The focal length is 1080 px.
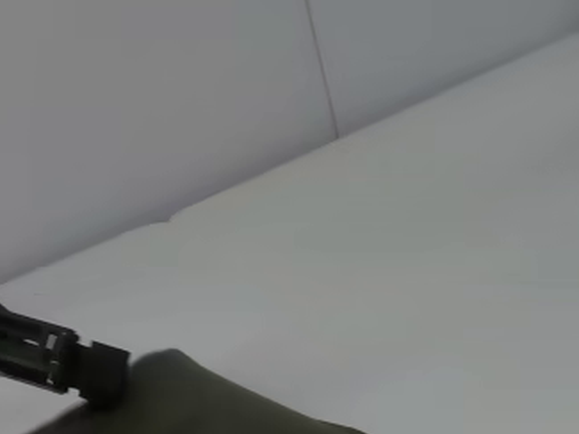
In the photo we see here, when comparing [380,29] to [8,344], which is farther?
[380,29]

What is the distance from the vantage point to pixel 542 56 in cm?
117.2

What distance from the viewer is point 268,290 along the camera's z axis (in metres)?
0.69

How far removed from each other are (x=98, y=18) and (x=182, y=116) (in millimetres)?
115

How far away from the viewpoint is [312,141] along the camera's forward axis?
1047 mm

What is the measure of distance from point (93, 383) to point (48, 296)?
275mm

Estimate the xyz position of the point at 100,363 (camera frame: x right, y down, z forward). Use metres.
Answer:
(-0.095, 0.074, 0.540)

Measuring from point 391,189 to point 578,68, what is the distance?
335 mm

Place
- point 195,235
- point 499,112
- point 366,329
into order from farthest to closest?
point 499,112 > point 195,235 > point 366,329

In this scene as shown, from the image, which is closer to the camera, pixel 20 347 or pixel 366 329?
pixel 20 347

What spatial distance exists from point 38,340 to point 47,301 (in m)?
0.28

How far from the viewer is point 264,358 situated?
1.937ft

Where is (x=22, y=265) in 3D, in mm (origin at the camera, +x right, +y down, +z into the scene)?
(-222, 41, 887)

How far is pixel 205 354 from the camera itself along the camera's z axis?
2.028 ft

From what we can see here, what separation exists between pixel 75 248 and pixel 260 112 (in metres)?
0.22

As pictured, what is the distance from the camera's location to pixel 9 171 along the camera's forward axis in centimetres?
87.3

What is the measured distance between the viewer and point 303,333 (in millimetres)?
610

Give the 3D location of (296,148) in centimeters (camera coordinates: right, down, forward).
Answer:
(0.7, -6.6, 103.9)

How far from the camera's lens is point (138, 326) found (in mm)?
689

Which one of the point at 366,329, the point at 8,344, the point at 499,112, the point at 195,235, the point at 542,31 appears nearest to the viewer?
the point at 8,344

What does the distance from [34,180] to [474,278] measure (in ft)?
1.36

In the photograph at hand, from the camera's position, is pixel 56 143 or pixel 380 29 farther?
pixel 380 29

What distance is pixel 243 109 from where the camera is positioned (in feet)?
3.27
